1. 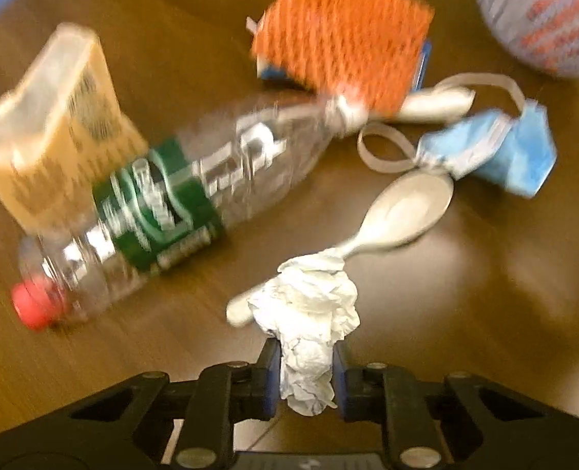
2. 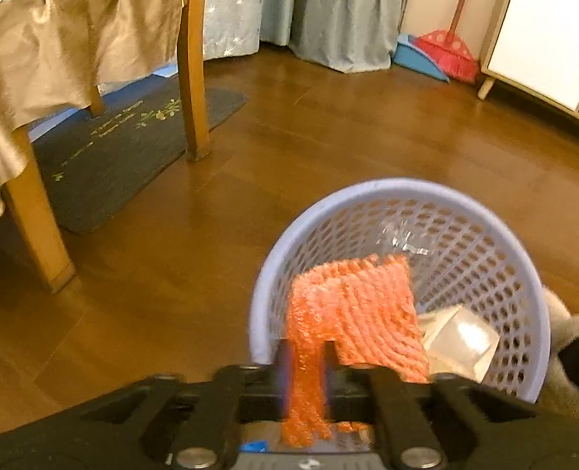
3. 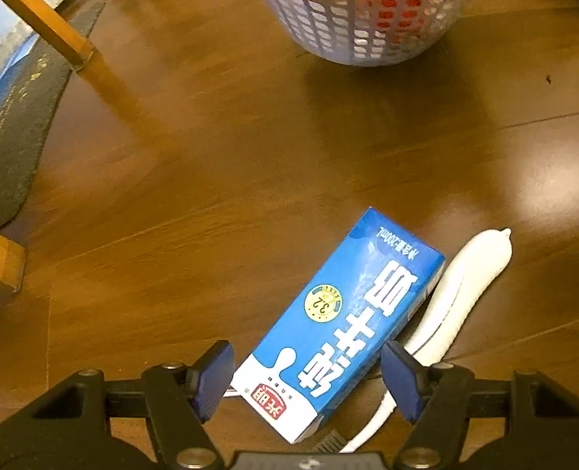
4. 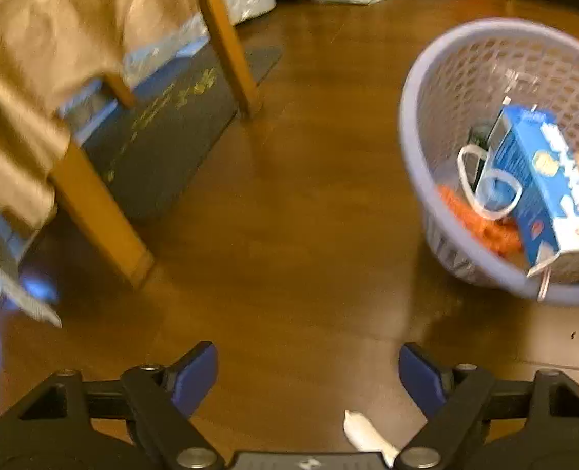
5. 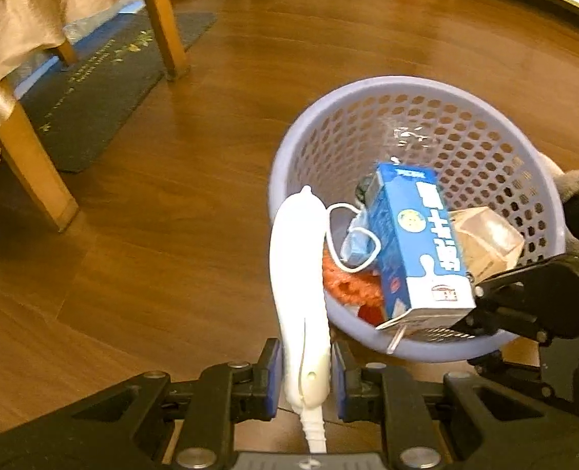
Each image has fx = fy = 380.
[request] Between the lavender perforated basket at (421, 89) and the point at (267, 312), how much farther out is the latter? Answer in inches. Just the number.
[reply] 5.1
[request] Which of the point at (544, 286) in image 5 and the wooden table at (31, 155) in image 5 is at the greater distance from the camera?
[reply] wooden table at (31, 155) in image 5
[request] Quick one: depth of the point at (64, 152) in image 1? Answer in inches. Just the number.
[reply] 6.6
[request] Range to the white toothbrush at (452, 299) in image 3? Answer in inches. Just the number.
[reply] 7.3
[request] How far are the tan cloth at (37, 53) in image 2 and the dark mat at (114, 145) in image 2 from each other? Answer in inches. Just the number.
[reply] 18.6
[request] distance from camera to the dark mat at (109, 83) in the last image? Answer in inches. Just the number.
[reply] 27.3
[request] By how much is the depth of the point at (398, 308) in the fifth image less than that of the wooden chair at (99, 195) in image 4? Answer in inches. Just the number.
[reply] 7.9
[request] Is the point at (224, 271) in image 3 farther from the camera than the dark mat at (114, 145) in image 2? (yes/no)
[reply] no
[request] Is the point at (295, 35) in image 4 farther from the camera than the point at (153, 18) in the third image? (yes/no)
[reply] yes
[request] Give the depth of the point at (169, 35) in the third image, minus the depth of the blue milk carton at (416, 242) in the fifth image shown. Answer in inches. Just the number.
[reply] 7.8
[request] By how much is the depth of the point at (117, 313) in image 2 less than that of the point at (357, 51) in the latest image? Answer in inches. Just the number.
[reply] 10.8
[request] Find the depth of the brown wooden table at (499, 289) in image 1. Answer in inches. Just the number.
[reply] 8.5
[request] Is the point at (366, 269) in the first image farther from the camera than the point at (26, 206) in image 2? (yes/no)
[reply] no
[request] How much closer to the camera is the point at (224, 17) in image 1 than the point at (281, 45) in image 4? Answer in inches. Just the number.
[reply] 23.4
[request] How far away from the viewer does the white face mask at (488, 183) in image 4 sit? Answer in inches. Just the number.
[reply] 9.3
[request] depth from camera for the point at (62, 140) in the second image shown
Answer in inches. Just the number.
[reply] 28.8
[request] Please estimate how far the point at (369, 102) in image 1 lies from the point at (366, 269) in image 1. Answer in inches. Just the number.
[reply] 3.9
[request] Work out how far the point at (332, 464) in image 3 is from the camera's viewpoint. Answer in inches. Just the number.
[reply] 2.3
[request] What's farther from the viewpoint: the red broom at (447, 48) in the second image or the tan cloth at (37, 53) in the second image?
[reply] red broom
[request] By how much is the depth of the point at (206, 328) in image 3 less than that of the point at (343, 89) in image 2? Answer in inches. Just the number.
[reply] 32.0
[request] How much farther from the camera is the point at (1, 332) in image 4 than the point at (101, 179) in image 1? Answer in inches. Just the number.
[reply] 11.8
